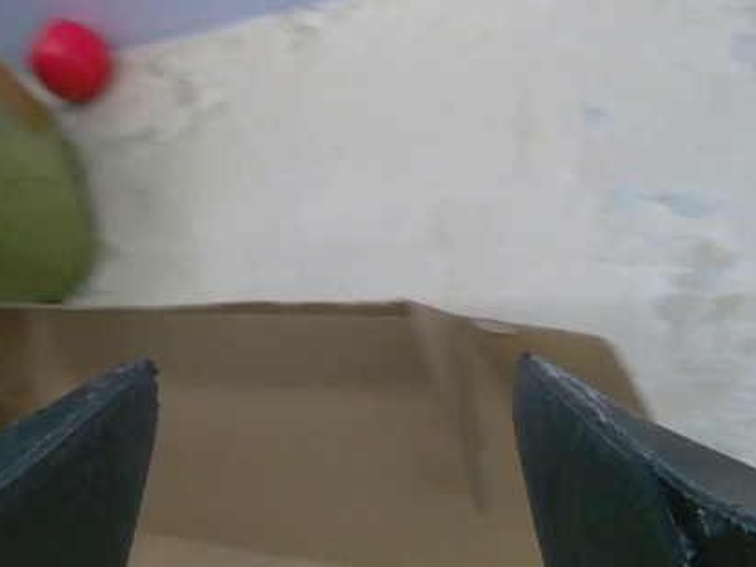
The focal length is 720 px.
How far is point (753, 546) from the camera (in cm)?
6.3
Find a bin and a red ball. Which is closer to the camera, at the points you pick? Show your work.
Bin: pixel (2, 231), depth ≈ 52.9 cm
Red ball: pixel (71, 59), depth ≈ 68.3 cm
Depths: 52.9 < 68.3
Closer to the camera: bin
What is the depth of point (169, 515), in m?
0.469
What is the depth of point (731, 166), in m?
0.448
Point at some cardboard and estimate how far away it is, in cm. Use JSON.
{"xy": [337, 557], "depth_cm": 42.6}
